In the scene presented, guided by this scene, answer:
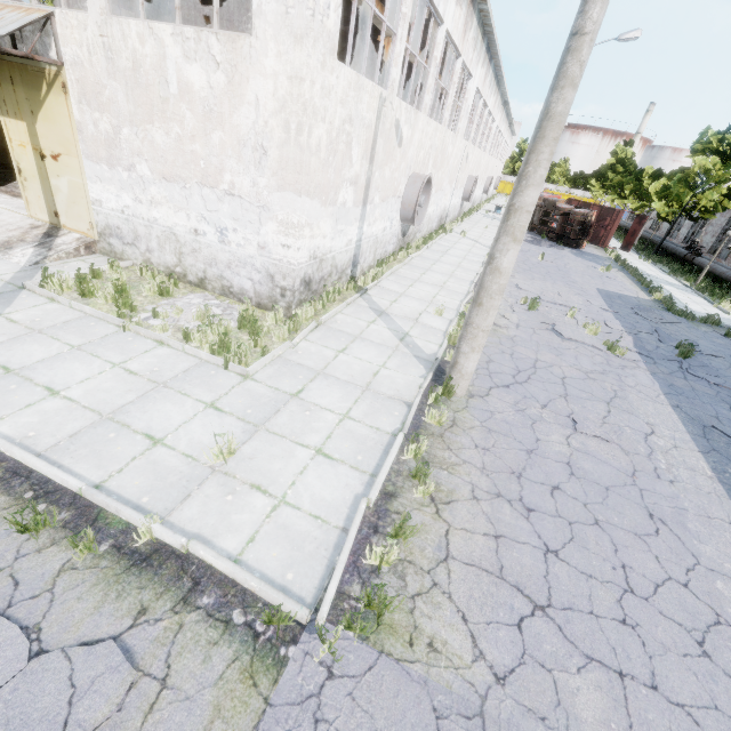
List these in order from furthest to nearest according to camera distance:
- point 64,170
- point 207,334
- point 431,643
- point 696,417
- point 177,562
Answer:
point 64,170 → point 696,417 → point 207,334 → point 177,562 → point 431,643

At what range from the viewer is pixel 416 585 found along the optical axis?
4.08 m

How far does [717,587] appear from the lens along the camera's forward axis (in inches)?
187

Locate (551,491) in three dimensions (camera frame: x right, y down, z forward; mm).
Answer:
(2886, 1963, 5684)

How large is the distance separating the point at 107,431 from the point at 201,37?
7.60m

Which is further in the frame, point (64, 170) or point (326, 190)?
point (64, 170)

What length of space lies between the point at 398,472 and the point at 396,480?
16 centimetres

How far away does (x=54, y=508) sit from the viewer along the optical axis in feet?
12.4

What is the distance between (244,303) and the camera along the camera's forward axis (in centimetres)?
955

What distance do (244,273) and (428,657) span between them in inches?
332

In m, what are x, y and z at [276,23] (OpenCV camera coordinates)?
(-1.59, -6.14, 6.56)

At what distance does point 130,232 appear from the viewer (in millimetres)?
9938

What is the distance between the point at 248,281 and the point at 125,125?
4480 mm

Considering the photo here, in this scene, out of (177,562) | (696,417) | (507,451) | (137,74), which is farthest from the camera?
(696,417)

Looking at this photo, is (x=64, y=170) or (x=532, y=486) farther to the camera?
(x=64, y=170)

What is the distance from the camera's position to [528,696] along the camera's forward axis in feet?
11.1

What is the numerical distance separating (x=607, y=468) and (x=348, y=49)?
9.94 meters

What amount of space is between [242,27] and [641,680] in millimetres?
38128

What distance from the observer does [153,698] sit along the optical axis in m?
2.94

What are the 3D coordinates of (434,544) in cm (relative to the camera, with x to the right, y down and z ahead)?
(86, 223, 456)

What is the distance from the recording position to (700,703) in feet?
11.8

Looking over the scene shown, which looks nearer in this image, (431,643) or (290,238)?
(431,643)

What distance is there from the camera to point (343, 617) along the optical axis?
3475 millimetres
